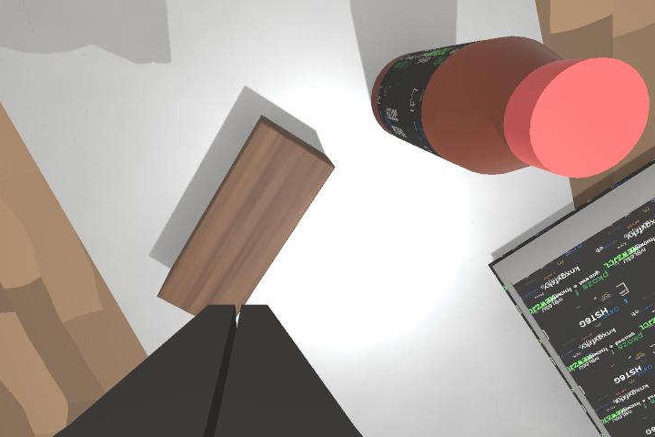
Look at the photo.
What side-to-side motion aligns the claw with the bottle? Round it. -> Right by 0.07 m
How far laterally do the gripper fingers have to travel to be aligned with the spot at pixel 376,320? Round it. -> Right by 0.07 m
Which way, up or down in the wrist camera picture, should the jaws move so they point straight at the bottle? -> Up
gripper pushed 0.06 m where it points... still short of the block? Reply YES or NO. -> YES
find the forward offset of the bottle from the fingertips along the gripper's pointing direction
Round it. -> 0.03 m
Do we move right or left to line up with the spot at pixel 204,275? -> Left
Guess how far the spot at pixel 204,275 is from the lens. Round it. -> 0.24 m
